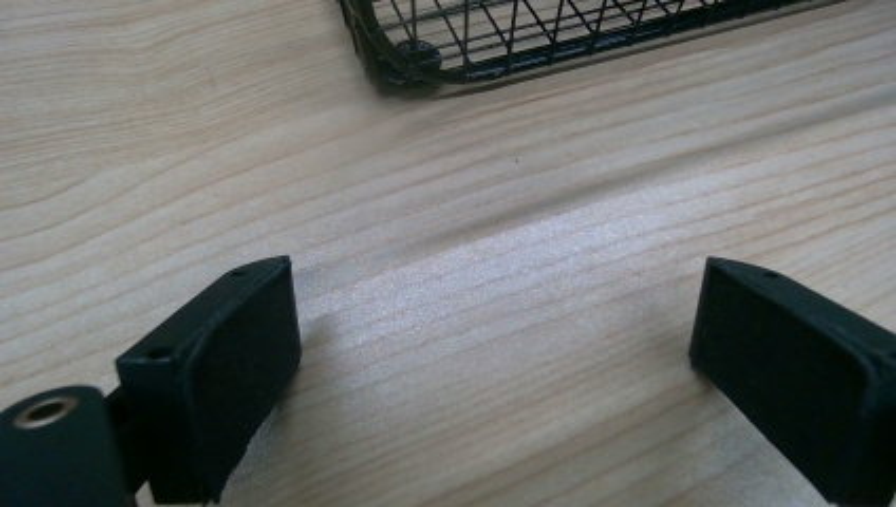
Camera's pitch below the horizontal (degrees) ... 63 deg
